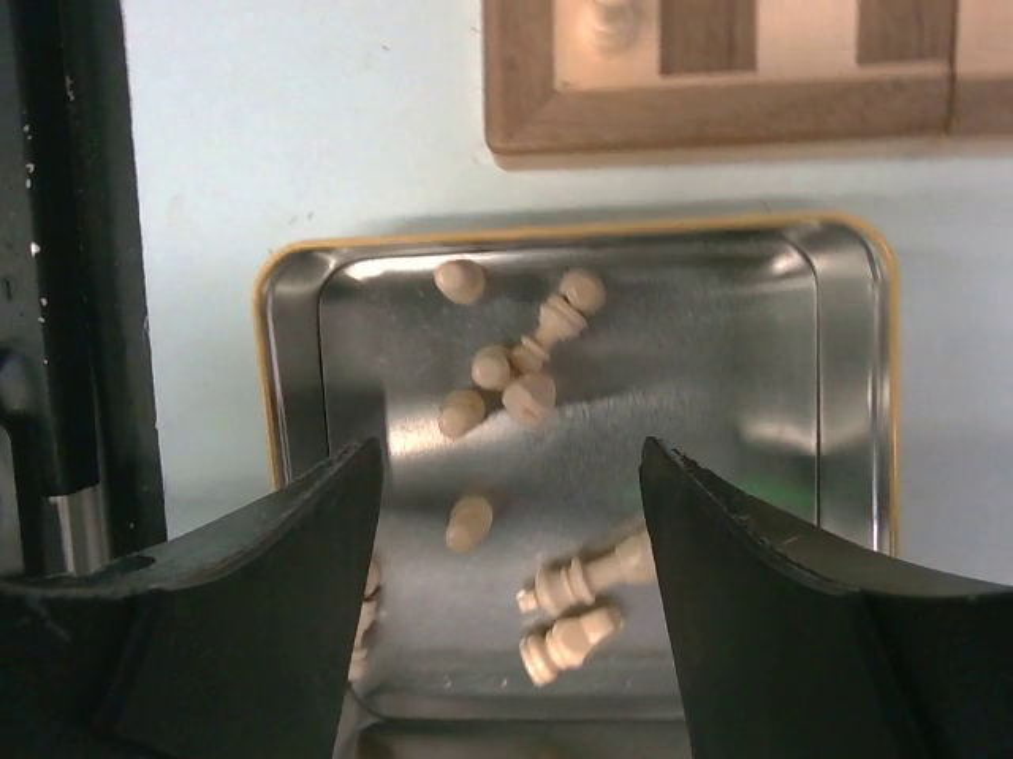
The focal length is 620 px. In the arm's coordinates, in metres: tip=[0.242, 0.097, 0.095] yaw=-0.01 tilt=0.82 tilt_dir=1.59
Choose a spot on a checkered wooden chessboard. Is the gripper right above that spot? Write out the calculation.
Checkered wooden chessboard: pixel (589, 78)
Going straight down, the gripper lands at: (516, 425)
Error right in the image ≈ 0.024 m
Error up in the image ≈ 0.109 m
Image right, in the arm's axes = (cos(yaw), sin(yaw)) = (cos(-0.01), sin(-0.01)) = (1.000, -0.010)
Image up, in the arm's axes = (-sin(yaw), cos(yaw)) = (0.010, 1.000)
Move = error right * image right + error up * image up = 0.024 * (1.000, -0.010) + 0.109 * (0.010, 1.000) = (0.025, 0.109) m
New position = tip + move = (0.242, 0.097) + (0.025, 0.109) = (0.267, 0.206) m
Length of the move = sqrt(0.025^2 + 0.109^2) = 0.112 m
Lined up (within 0.02 m)? 0.112 >= 0.02, so no
